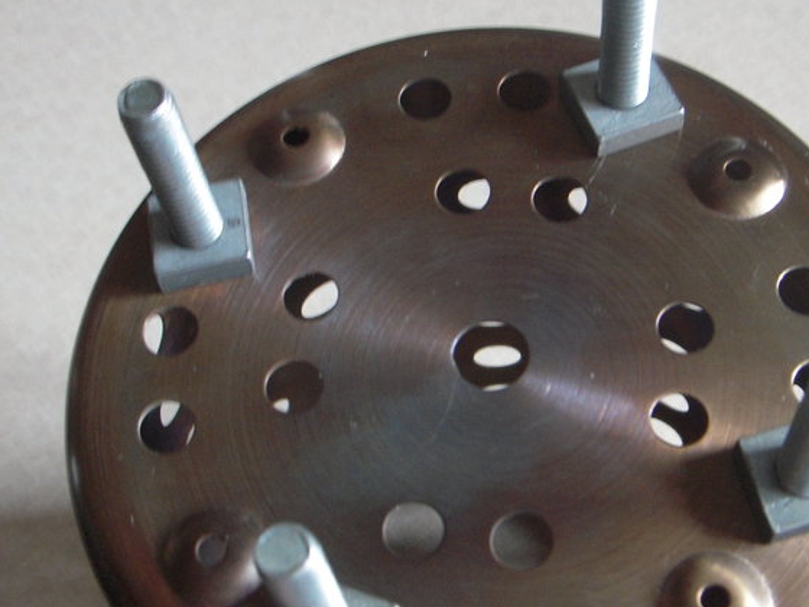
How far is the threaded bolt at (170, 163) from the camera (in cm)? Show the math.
Edges: (134, 81), (207, 248)
Physical size ≈ 2.2 cm
Size in pixels = √((207 - 134)² + (248 - 81)²) = 182 px
Focal length ≈ 1620 px
Depth = focal length × physical size / size in pixels = 1620 × 2.2 / 182 = 19.6 cm
